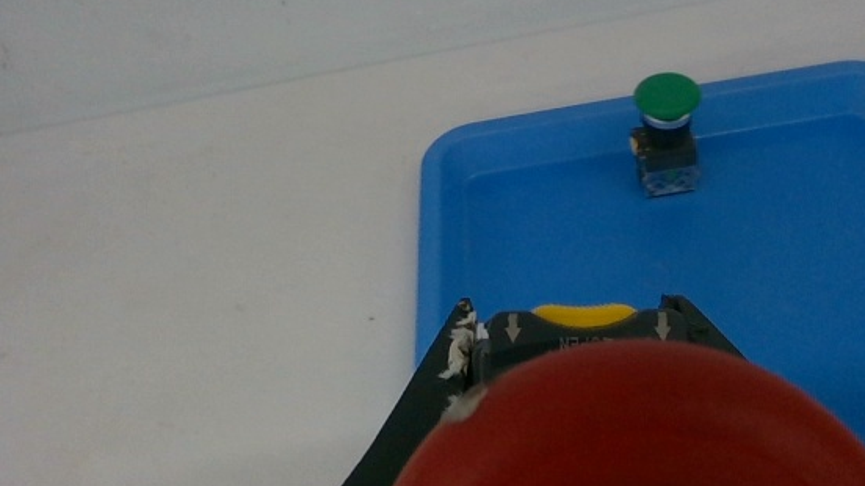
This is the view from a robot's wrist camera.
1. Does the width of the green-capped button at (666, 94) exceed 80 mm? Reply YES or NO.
NO
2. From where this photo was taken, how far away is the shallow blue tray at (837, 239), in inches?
About 14.3 in
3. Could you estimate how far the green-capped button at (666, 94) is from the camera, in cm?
About 35.8 cm
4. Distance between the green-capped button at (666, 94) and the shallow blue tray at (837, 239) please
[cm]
About 12.9 cm
